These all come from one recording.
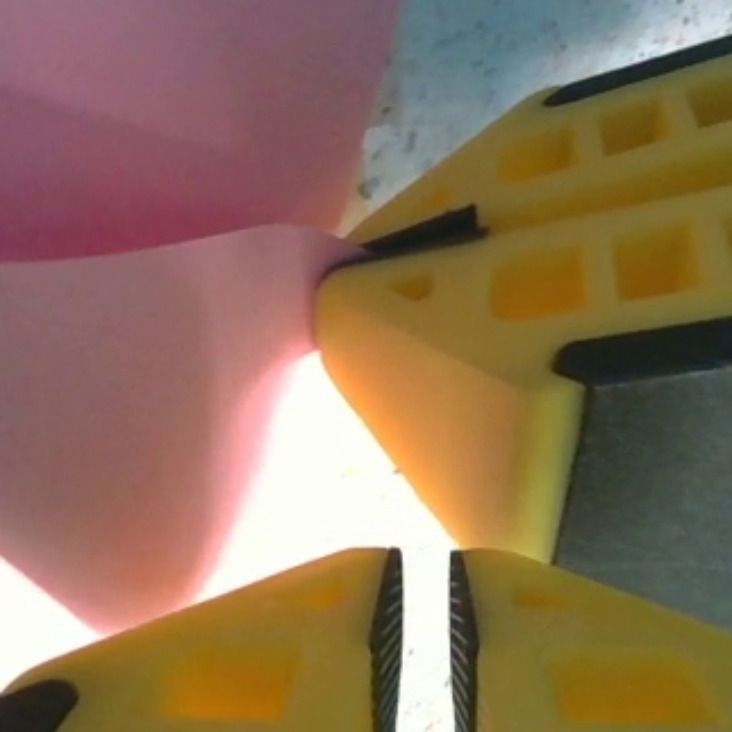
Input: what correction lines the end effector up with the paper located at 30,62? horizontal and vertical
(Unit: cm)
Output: 4 centimetres left, 5 centimetres up
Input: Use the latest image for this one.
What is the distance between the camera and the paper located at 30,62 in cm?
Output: 8 centimetres
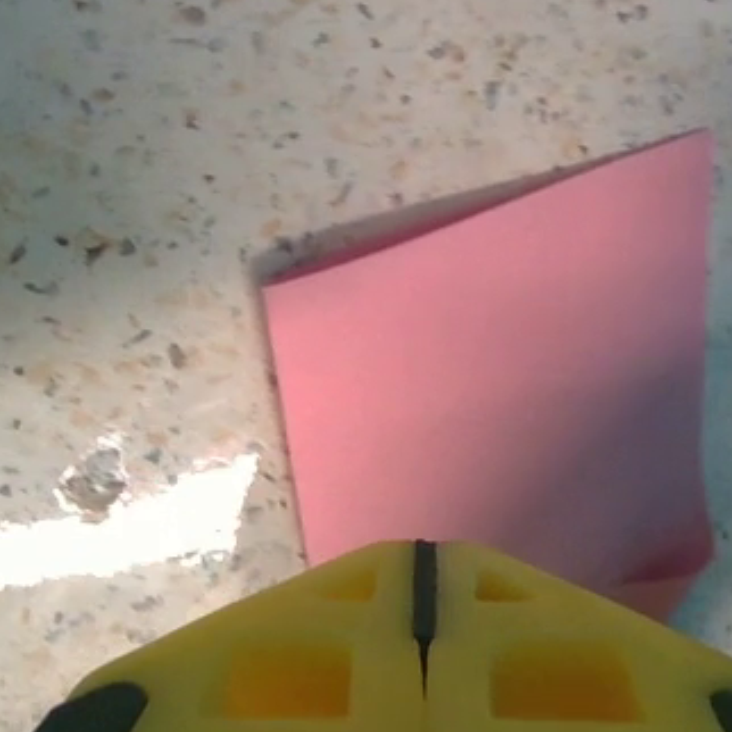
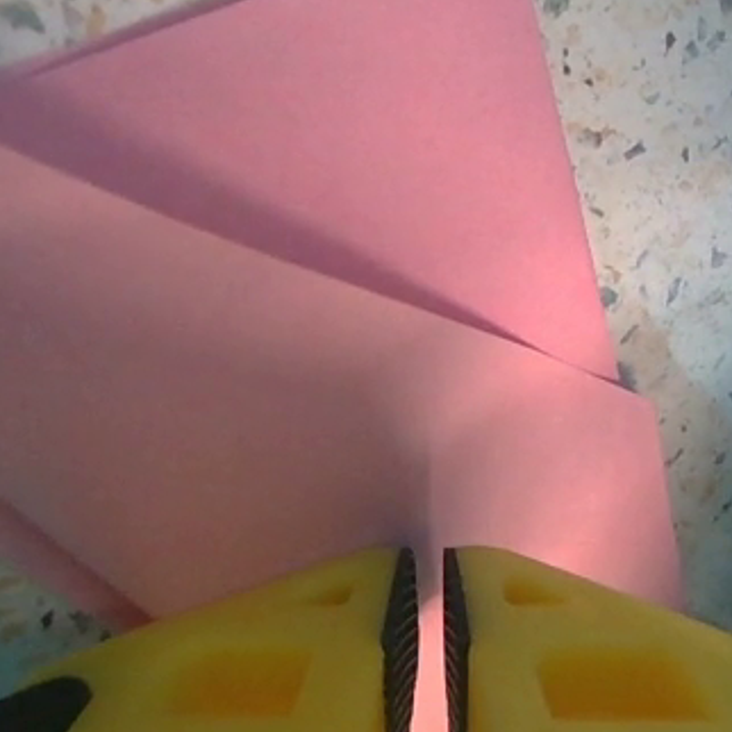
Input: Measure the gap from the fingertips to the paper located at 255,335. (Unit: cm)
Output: 4 centimetres
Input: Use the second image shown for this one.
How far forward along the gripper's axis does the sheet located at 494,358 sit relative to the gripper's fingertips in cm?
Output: 6 centimetres
